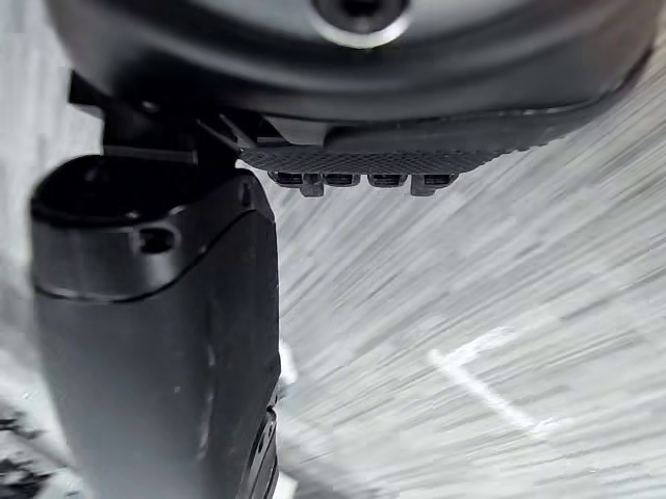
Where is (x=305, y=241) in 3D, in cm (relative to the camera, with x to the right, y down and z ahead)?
(-9.3, -3.6, 86.6)

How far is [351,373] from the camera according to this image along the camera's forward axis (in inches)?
47.04

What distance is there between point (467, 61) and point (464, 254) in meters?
0.781

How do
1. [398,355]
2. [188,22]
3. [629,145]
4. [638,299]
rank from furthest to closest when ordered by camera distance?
1. [398,355]
2. [638,299]
3. [629,145]
4. [188,22]

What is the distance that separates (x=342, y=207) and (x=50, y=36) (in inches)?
29.74

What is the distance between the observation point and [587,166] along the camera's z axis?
0.592m

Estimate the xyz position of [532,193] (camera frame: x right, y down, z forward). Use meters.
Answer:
(0.395, -0.125, 0.645)

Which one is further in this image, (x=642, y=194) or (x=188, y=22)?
(x=642, y=194)

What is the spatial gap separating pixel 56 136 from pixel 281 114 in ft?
3.757

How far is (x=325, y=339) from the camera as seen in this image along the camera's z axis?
110.4 centimetres

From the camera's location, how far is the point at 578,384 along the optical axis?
3.013 ft

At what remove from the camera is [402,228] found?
2.520ft

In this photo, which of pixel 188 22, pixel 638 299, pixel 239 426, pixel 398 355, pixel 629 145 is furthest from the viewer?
pixel 398 355

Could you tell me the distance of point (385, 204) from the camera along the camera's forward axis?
742 mm

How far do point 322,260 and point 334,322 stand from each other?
25.8 cm

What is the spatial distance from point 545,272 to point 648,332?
12.23 inches

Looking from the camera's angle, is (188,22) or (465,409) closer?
(188,22)

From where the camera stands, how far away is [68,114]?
79.3cm

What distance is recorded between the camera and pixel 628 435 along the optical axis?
0.994 m

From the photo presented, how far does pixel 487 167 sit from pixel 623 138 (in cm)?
22.4

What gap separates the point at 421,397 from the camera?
45.83 inches

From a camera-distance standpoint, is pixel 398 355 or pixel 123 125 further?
pixel 398 355

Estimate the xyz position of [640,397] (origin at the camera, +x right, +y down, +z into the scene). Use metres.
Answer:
(0.867, 0.411, 0.889)
